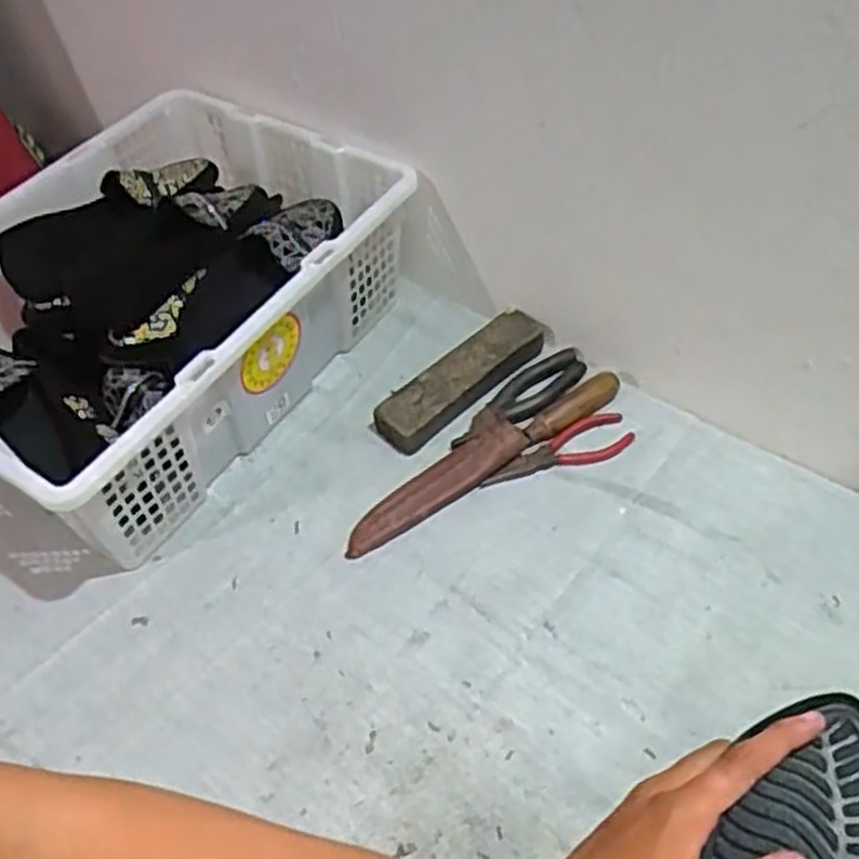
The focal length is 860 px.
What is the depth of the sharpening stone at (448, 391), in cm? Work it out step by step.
Edges: (383, 438), (534, 320)
Real span ≈ 19.1 cm
Span in the image = √((534 - 383)² + (438 - 320)²) = 192 px
Distance = focal length × real span / span in the image = 860 × 19.1 / 192 = 85.6 cm
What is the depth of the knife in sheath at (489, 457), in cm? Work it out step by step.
Edges: (347, 545), (616, 375)
Real span ≈ 29.9 cm
Span in the image = √((616 - 347)² + (545 - 375)²) = 318 px
Distance = focal length × real span / span in the image = 860 × 29.9 / 318 = 80.9 cm
